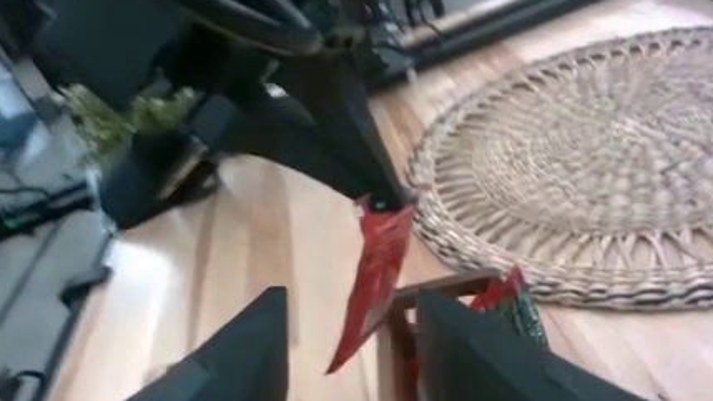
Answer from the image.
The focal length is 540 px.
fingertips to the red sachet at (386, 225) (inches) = 4.1
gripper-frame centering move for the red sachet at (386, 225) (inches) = right by 0.9 and down by 0.8
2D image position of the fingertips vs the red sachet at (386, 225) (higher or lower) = lower
